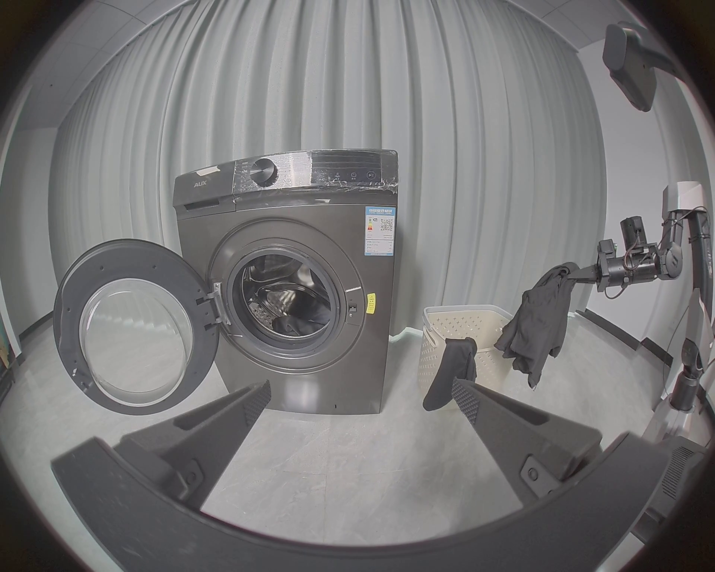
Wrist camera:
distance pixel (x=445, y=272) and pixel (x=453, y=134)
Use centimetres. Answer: 74.9
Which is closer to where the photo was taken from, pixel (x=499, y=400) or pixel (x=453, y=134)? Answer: pixel (x=499, y=400)
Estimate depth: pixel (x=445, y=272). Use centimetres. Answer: 103.5
